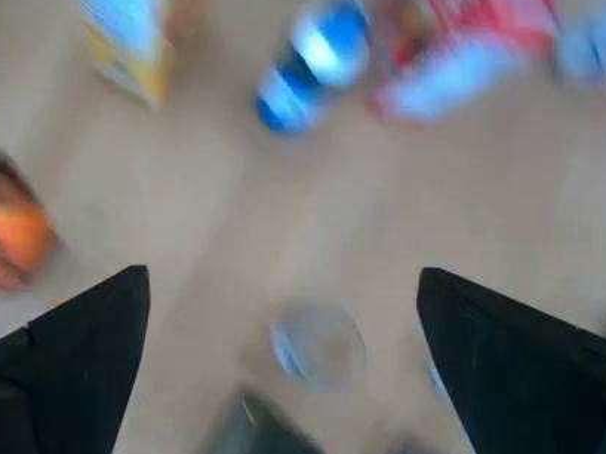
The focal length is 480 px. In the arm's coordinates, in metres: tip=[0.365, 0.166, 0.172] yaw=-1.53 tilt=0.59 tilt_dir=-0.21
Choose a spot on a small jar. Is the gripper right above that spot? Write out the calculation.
Small jar: at (316, 341)
Where the gripper would land: (210, 300)
Gap right in the image ≈ 0.047 m
Gap up in the image ≈ -0.020 m
Image right, in the arm's axes = (cos(yaw), sin(yaw)) = (cos(-1.53), sin(-1.53)) = (0.041, -0.999)
Image up, in the arm's axes = (-sin(yaw), cos(yaw)) = (0.999, 0.041)
Move = gap right × image right + gap up × image up = 0.047 × (0.041, -0.999) + (-0.020) × (0.999, 0.041) = (-0.018, -0.048) m
New position = tip + move = (0.365, 0.166) + (-0.018, -0.048) = (0.347, 0.118) m
Distance to move = √((-0.018)² + (-0.048)²) = 0.051 m
Lined up (within 0.02 m)? 0.051 ≥ 0.02, so no
